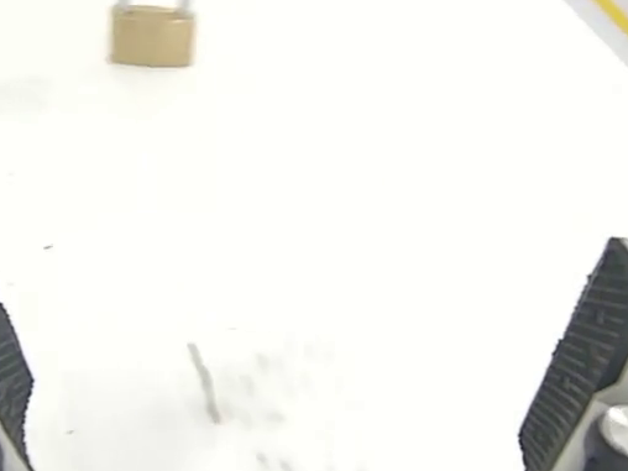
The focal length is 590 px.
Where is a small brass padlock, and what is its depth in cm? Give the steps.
Location: (155, 20)
Endpoints: (110, 12), (194, 12)
Size in the image = 194 - 110 = 84 px
Real size ~ 4.3 cm
Depth = focal length * real size / size in the image = 590 * 4.3 / 84 = 30.2 cm
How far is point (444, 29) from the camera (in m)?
0.395
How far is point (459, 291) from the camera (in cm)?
28.7
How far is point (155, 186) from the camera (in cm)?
28.4
